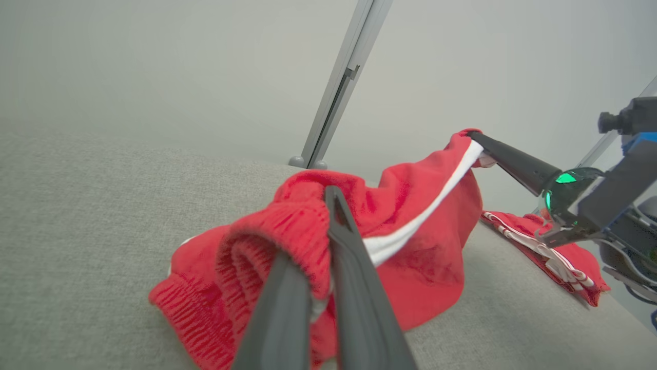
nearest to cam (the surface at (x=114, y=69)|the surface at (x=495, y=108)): the surface at (x=114, y=69)
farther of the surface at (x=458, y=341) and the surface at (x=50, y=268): the surface at (x=458, y=341)
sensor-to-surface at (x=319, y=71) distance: 57.4 cm
